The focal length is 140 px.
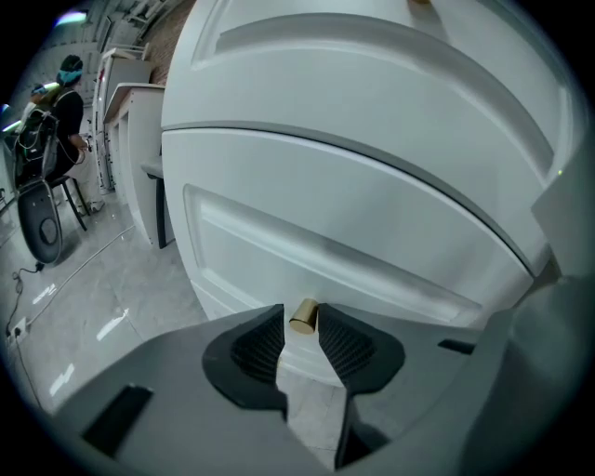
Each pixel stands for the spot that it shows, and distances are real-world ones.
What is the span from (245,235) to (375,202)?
0.093 metres

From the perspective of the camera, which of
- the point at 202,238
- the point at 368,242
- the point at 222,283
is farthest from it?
the point at 222,283

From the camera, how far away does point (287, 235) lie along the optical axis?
0.097 m

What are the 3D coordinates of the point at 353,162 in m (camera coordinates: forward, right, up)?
(0.060, 0.026, 0.036)

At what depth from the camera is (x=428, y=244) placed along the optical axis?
0.203 feet

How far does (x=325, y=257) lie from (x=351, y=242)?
0.071 ft

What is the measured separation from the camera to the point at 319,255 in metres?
0.094

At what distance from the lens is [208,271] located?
16.0cm

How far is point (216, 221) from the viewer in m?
0.115

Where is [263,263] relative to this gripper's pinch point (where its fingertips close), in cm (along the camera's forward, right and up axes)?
(0.4, -3.8, 3.1)

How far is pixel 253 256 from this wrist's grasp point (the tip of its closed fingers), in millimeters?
60

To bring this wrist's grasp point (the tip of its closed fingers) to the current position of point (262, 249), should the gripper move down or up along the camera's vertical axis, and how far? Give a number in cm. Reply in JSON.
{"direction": "up", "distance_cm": 4.3}

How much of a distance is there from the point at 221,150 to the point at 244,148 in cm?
2.0

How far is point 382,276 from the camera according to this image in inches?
3.35

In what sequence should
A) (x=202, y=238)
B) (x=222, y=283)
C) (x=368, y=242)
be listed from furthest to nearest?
(x=222, y=283), (x=202, y=238), (x=368, y=242)

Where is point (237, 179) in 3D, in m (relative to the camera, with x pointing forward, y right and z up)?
(0.086, -0.041, 0.038)

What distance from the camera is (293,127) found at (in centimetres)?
6.2

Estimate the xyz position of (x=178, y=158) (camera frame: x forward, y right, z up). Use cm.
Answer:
(9.6, -11.2, 7.2)

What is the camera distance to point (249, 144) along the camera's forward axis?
0.238 ft

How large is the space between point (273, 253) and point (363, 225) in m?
0.066

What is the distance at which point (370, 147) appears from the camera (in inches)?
2.17

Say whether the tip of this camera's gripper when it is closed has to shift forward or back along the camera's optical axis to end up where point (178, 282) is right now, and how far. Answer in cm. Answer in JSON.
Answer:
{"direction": "forward", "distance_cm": 33.5}

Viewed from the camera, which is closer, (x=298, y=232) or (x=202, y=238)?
(x=298, y=232)

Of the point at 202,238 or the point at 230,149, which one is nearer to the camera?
the point at 230,149

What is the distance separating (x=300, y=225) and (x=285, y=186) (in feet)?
0.082

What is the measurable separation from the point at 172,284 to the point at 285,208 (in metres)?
0.636

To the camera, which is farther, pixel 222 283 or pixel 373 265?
pixel 222 283
